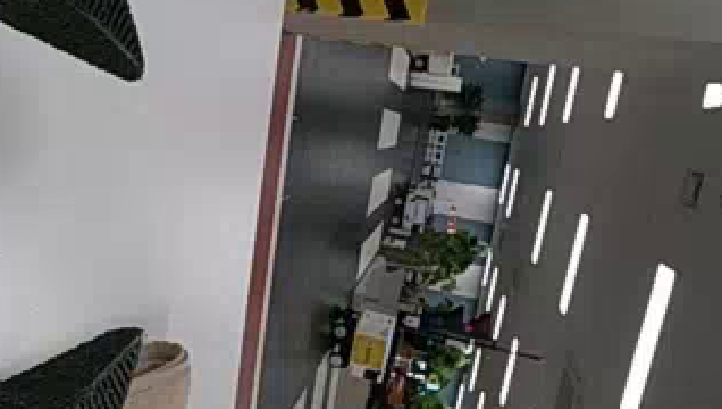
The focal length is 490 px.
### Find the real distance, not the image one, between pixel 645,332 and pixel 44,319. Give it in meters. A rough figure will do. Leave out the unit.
4.3

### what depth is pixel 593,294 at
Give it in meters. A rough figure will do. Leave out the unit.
5.3

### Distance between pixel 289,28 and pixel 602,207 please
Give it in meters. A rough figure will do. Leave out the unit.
4.4

